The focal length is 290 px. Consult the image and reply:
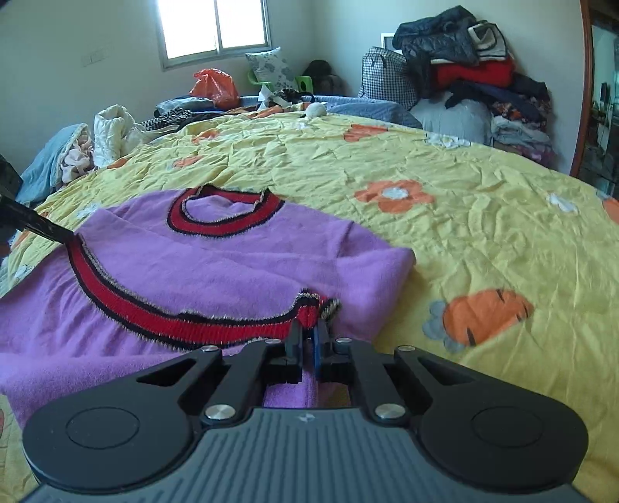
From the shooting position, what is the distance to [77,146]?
2.637 ft

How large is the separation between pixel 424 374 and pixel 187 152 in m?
0.69

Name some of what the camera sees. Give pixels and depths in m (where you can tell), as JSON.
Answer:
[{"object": "bedspread", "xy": [464, 240], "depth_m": 0.259}, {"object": "hem band", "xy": [185, 321]}, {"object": "sweater", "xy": [217, 266], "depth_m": 0.256}, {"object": "window", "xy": [212, 28]}]

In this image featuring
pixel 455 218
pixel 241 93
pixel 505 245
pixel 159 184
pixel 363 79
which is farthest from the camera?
pixel 241 93

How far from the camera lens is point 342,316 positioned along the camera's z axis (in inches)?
7.47

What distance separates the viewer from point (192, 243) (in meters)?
0.30

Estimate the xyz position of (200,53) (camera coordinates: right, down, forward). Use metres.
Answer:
(-0.930, -1.802, 1.936)

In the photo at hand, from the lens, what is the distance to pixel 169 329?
0.20 metres

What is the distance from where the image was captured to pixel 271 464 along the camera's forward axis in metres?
0.04

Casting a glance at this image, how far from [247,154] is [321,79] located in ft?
8.45

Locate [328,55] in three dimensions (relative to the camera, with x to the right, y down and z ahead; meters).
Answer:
(0.236, -2.223, 2.569)

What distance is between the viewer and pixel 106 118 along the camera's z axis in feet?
2.44

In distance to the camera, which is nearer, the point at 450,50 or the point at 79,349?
the point at 79,349

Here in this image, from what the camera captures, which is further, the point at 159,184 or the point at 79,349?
the point at 159,184

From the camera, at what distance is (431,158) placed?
0.45 m

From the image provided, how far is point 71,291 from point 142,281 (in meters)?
0.11

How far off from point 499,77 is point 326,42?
6.639 feet

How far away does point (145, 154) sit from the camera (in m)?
0.66
